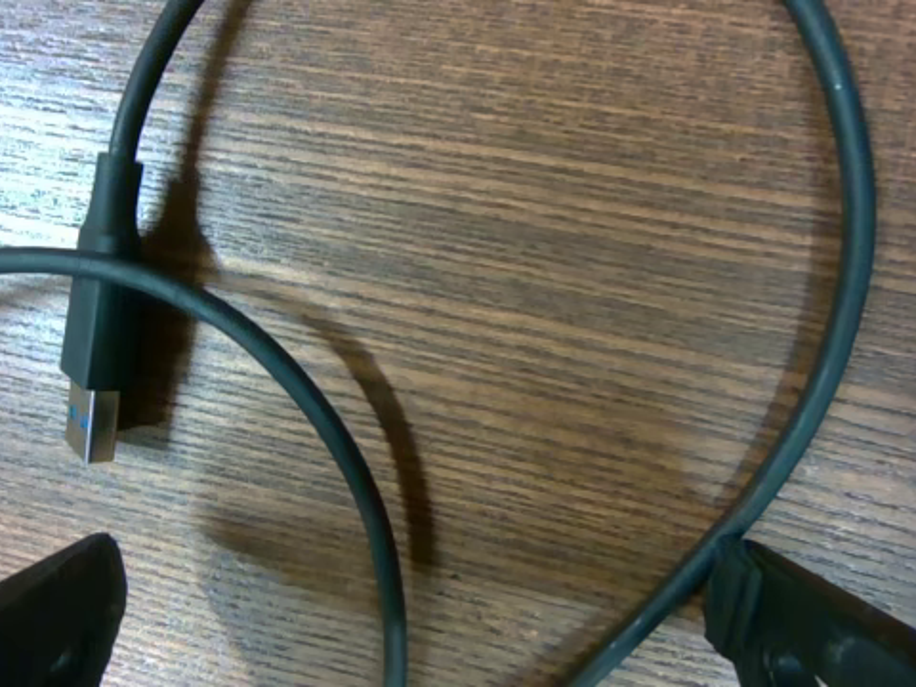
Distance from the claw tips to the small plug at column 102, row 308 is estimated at 0.066 metres.
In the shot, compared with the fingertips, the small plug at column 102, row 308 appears higher.
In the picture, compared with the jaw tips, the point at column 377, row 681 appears lower.
